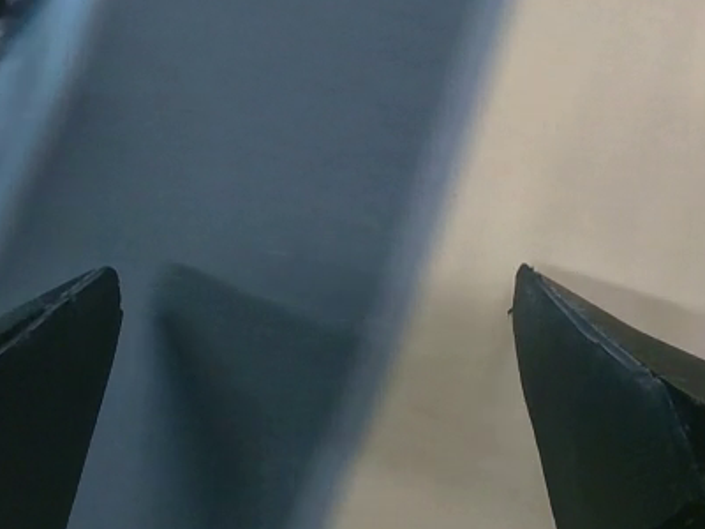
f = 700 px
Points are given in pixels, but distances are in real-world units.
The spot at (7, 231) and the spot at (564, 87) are 15.1 centimeters apart.
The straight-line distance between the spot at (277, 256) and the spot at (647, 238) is 8.4 centimeters.
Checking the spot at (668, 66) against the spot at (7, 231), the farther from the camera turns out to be the spot at (7, 231).
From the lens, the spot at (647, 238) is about 15.6 centimeters away.
